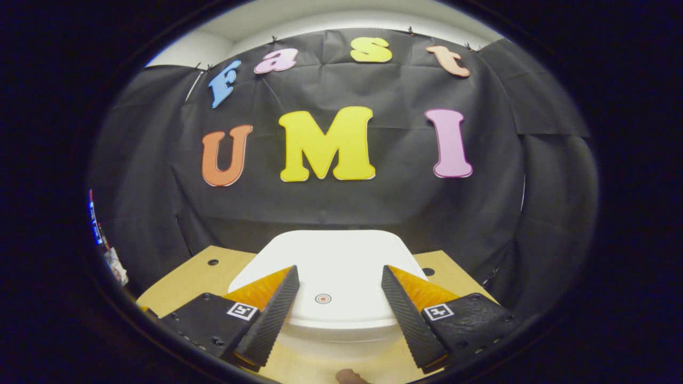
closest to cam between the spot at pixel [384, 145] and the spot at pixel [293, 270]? The spot at pixel [293, 270]
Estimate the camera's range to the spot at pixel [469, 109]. 44.2 centimeters
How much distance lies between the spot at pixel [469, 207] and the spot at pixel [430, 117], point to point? 42.0 centimeters
